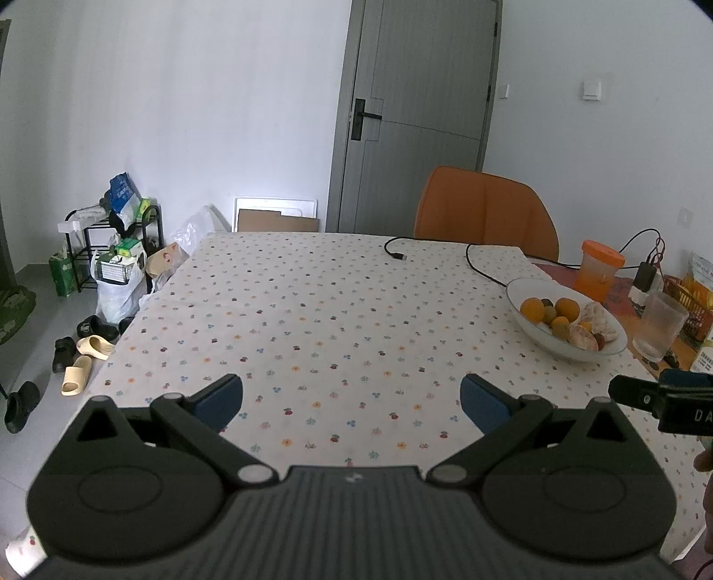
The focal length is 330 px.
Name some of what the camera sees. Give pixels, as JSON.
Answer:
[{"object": "white bowl", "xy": [517, 293]}]

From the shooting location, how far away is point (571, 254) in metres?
1.135

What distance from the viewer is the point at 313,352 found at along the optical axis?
0.339m

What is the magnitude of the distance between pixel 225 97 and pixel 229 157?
0.350 metres

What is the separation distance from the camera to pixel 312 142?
164.6 centimetres

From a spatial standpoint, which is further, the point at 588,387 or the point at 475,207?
the point at 475,207

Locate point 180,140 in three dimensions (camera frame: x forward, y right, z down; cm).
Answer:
(150.5, -96.5, -87.5)

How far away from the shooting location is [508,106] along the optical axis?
57.29 inches

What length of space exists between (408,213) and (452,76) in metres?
0.875

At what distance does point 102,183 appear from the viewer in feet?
4.940

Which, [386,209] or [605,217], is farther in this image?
[386,209]

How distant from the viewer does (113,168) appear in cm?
148.4

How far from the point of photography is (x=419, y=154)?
5.674ft

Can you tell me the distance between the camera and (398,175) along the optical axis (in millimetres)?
1772

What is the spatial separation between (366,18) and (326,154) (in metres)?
0.836

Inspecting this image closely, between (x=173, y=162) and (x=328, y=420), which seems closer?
(x=328, y=420)

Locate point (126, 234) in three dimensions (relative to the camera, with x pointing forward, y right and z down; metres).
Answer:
(1.501, -1.268, -0.356)

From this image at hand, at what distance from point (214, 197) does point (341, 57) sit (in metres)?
1.046
